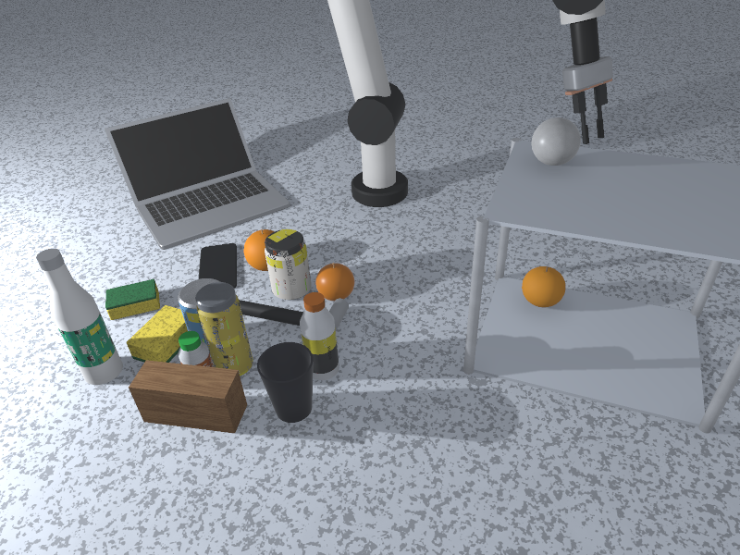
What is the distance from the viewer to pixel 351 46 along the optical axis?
110.5cm

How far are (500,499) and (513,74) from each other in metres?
1.618

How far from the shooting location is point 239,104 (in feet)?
6.005

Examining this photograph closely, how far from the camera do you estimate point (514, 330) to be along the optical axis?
94.1cm

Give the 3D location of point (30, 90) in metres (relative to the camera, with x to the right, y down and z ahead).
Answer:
(-1.222, -0.674, 2.032)

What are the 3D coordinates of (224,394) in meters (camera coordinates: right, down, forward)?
(-0.197, 0.158, 0.766)

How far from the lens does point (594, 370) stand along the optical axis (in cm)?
86.5

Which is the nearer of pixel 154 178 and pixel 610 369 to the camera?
pixel 610 369

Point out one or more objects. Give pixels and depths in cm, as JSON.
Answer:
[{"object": "jar", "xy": [224, 326], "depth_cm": 81.9}, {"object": "cup", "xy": [286, 367], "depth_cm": 82.8}, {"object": "ball", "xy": [556, 141], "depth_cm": 77.3}, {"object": "sponge", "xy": [158, 337], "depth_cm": 91.6}]

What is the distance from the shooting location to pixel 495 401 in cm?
83.2

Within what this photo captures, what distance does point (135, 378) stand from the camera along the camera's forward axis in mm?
795

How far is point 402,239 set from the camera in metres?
1.180

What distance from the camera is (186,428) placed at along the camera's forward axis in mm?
817

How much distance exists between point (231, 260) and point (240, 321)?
12.54 inches

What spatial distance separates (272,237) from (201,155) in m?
0.495

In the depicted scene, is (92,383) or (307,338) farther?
(92,383)

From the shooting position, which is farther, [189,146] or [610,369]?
[189,146]

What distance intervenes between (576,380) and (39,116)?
181.9 centimetres
